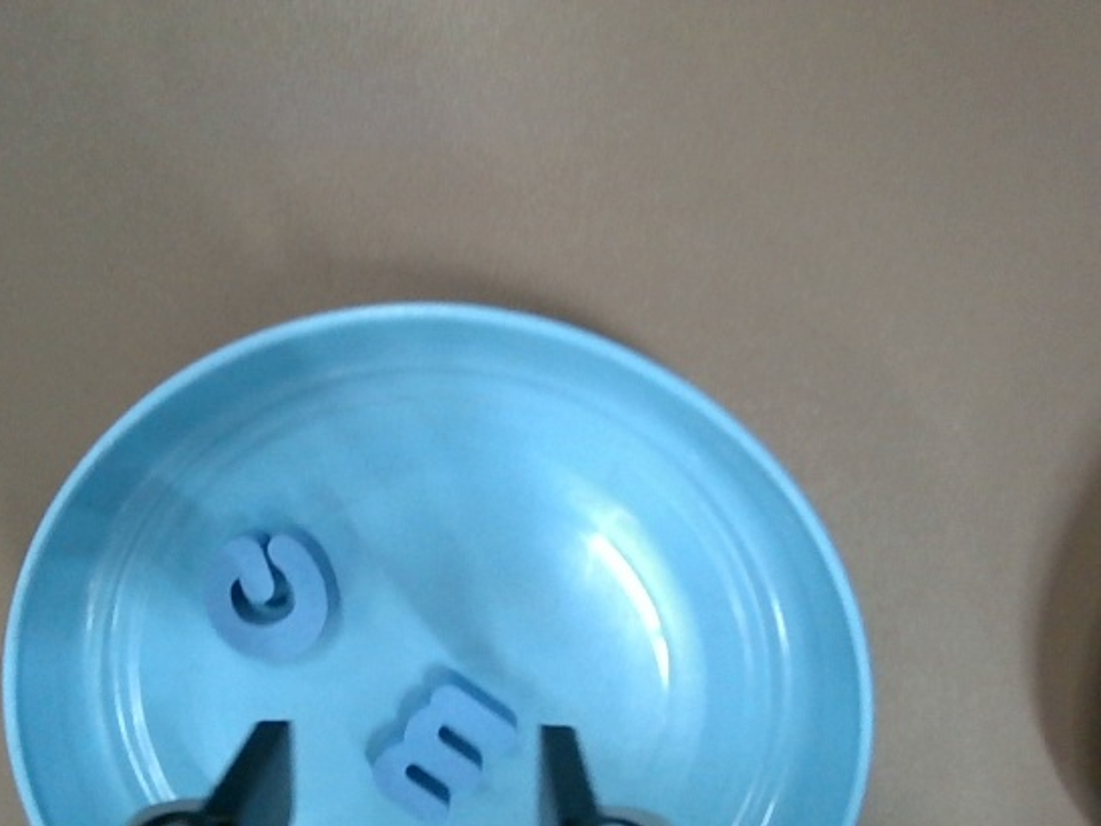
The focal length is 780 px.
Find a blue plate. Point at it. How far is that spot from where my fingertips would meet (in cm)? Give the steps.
Where the fingertips would meet: at (414, 787), depth ≈ 16.4 cm
Blue plate: at (534, 518), depth ≈ 18.5 cm
Ahead = object depth - fingertip depth = 18.5 - 16.4 = 2.1 cm
Right of the fingertips ≈ 2.7 cm
Down from the fingertips ≈ -5.6 cm
Distance = √(ahead² + right² + down²) = √(2.1² + 2.7² + (-5.6)²) = 6.6 cm
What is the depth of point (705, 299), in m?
0.176
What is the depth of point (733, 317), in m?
0.177
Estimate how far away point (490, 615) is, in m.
0.191
